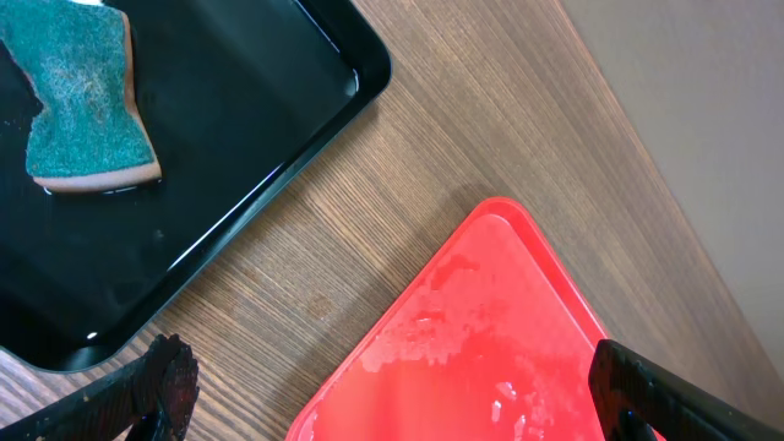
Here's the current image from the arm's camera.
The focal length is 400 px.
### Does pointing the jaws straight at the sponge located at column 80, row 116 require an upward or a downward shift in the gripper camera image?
up

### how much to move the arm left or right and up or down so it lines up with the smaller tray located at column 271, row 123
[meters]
0.084 left, 0.013 up

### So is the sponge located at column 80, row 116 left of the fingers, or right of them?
left

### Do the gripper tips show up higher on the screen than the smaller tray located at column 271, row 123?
no

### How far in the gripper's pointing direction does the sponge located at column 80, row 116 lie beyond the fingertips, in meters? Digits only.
0.130

